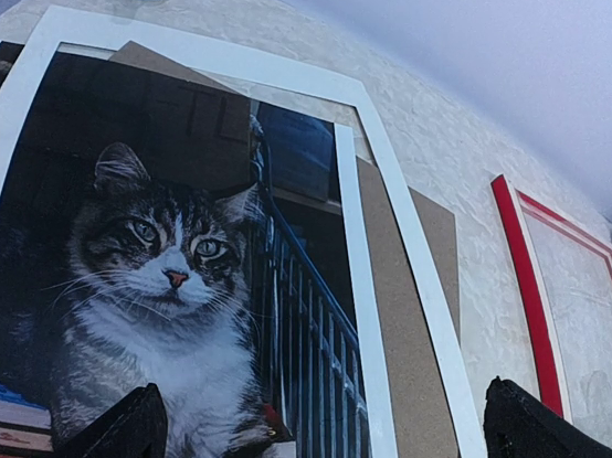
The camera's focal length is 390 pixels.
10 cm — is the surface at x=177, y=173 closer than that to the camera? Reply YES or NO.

NO.

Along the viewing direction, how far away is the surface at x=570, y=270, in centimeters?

About 40.9 cm from the camera.

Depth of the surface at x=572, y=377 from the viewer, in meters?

I'd say 0.306 m.

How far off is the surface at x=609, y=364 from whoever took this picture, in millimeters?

The surface at x=609, y=364 sits about 358 mm away.

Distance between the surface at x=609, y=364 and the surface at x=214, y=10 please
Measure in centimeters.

Looks like 59.6 cm.

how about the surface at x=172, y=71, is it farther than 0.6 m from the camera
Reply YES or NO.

NO.

